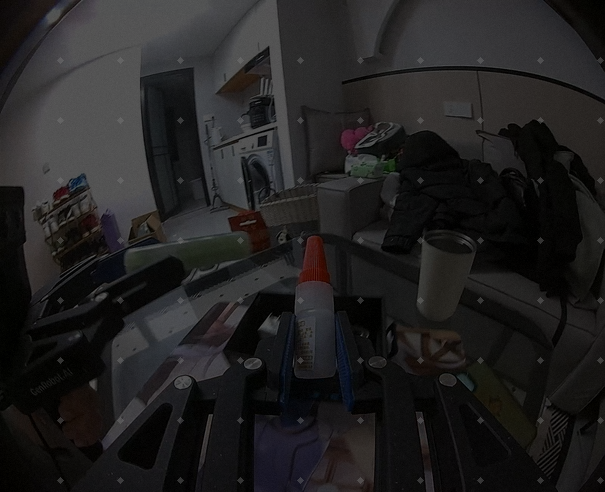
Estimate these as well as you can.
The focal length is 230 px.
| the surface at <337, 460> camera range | 169 mm |
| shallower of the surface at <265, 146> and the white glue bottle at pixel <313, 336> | the white glue bottle at pixel <313, 336> |
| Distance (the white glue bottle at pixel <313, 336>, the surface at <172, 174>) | 3679 mm |
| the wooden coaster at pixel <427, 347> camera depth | 284 mm |
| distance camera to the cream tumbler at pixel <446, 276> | 281 mm |
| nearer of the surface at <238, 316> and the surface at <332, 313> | the surface at <332, 313> |
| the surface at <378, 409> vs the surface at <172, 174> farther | the surface at <172, 174> |
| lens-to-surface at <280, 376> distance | 74 mm |
